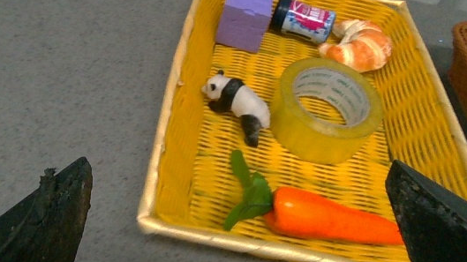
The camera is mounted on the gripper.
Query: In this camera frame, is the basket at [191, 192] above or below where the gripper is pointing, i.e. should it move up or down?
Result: down
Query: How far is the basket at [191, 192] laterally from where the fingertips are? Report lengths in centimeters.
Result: left 2.1 cm
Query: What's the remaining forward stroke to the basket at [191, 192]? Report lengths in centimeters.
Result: roughly 16.2 cm
